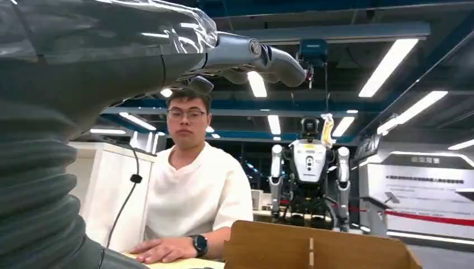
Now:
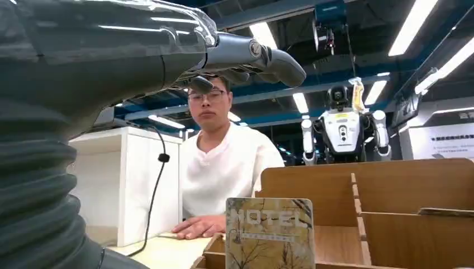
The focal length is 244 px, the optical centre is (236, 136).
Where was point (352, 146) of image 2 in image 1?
[316, 177]
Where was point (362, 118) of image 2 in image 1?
[328, 152]
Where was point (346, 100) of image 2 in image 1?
[317, 132]
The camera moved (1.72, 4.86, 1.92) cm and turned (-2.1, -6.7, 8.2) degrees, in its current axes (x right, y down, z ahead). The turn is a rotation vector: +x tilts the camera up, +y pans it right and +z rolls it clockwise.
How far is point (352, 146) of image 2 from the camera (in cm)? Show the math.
Match in image 1: (316, 177)
Lens distortion: small
Corrected for the turn = (316, 177) rotated by (2.1, 6.7, -8.2) degrees = (353, 155)
Disparity in y = 155 − 146 = 9 px, too small to triangulate
Estimated depth ≈ 112.4 cm
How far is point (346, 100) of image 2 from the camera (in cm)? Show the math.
Match in image 1: (317, 132)
Lens distortion: small
Corrected for the turn = (317, 132) rotated by (2.1, 6.7, -8.2) degrees = (348, 108)
Disparity in y = 108 − 100 = 8 px, too small to triangulate
Estimated depth ≈ 121.3 cm
